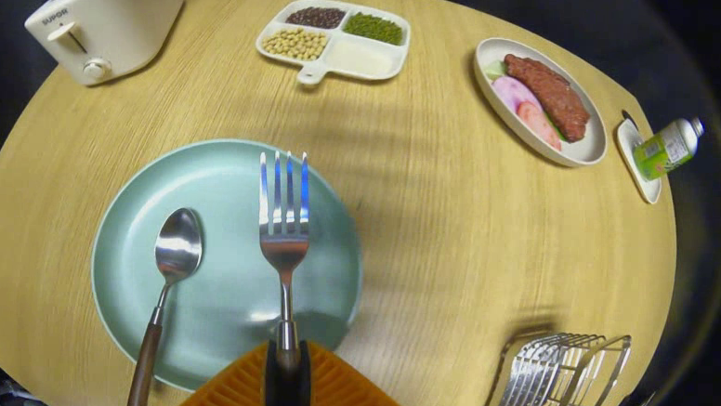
(1) Which is nearer in depth, point <94, 281> or point <535, 326>?
A: point <94, 281>
B: point <535, 326>
Solution: A: point <94, 281>
(2) Which is nearer in depth, the pale green plate at <226, 266> or point <321, 73>?
A: point <321, 73>
B: the pale green plate at <226, 266>
Solution: B: the pale green plate at <226, 266>
(3) Which is nearer in depth, the wooden-handled spoon at <179, 245> or point <313, 59>?
A: point <313, 59>
B: the wooden-handled spoon at <179, 245>
Solution: B: the wooden-handled spoon at <179, 245>
(4) Which is nearer in depth, point <443, 49> or point <451, 336>?
A: point <443, 49>
B: point <451, 336>
Solution: B: point <451, 336>
(5) Quick sanity check: point <372, 193> more than 20 in out from the camera?
A: No
B: Yes
Solution: A: No
